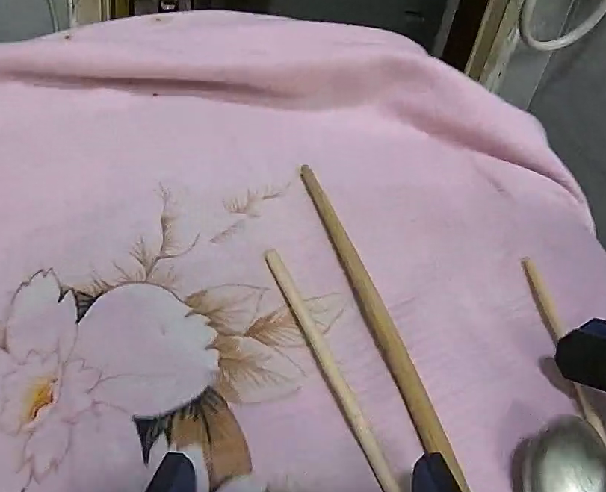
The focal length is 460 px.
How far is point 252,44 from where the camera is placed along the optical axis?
10.85 inches

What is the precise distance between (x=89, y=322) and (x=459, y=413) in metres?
0.127

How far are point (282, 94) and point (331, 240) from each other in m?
0.114

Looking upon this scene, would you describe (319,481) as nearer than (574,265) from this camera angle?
Yes

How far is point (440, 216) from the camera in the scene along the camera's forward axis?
211 mm

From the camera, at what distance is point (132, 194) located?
0.613ft

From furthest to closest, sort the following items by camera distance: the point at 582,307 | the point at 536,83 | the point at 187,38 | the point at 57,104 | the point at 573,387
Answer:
the point at 536,83 > the point at 187,38 > the point at 57,104 > the point at 582,307 > the point at 573,387

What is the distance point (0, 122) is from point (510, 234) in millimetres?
278

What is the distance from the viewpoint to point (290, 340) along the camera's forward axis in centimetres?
15.0

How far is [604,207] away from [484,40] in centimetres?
39.2

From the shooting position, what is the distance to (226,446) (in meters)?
0.120

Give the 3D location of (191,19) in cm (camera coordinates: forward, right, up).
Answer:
(31.0, -8.1, 17.5)

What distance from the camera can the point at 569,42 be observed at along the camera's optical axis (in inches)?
26.79

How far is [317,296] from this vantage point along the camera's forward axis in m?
0.165

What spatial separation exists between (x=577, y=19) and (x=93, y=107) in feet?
2.886

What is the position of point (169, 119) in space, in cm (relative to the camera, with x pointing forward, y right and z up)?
(23.0, -6.9, 6.9)

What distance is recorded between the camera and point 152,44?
0.262 meters

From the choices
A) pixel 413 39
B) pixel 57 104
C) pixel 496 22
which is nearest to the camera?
pixel 57 104

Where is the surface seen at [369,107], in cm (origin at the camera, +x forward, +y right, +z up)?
(26.9, 3.9, 8.5)

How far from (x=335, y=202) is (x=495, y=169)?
10.5cm

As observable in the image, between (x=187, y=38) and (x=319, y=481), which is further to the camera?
(x=187, y=38)

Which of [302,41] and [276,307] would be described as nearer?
[276,307]

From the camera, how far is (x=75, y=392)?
0.121 metres
